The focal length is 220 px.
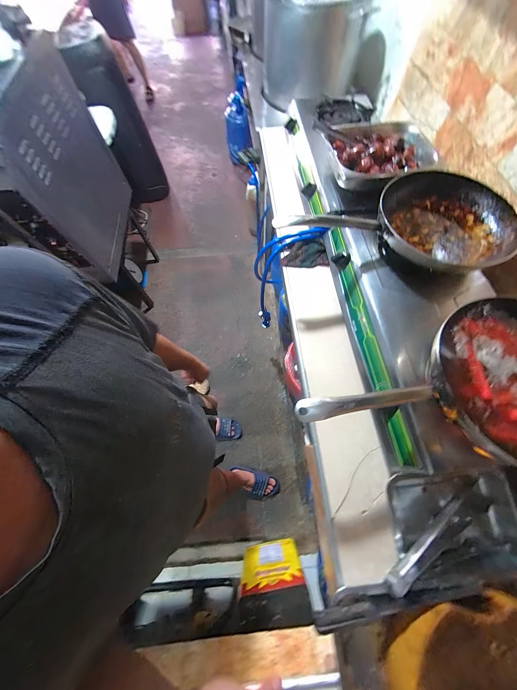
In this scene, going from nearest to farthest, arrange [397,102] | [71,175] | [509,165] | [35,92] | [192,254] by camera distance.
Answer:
[509,165]
[35,92]
[397,102]
[71,175]
[192,254]

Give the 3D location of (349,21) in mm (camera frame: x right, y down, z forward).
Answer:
(372, -1327, 908)

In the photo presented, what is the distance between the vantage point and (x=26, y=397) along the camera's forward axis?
0.486 ft

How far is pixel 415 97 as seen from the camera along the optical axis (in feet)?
2.76

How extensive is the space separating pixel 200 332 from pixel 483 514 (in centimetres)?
153.9

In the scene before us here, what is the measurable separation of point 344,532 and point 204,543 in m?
0.95

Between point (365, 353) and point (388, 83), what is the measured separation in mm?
1340

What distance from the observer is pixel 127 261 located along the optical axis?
1.69 m

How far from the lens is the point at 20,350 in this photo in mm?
158

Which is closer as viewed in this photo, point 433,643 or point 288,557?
point 433,643

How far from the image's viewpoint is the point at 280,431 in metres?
1.32

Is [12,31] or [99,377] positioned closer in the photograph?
[99,377]

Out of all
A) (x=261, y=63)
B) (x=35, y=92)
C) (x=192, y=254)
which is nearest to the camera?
(x=35, y=92)

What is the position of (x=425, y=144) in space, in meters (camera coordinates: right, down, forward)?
(0.536, -0.642, 0.708)

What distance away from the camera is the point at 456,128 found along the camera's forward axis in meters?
0.72

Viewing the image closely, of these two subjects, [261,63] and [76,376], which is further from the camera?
[261,63]

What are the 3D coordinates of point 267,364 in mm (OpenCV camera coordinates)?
(63, 134, 1497)

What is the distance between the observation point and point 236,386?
146.9 cm

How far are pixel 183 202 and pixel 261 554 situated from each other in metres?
2.69

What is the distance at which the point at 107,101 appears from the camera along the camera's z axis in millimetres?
1512

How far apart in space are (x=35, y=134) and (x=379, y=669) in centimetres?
178.7

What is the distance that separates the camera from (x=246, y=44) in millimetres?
1332

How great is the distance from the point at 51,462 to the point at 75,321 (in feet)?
0.37
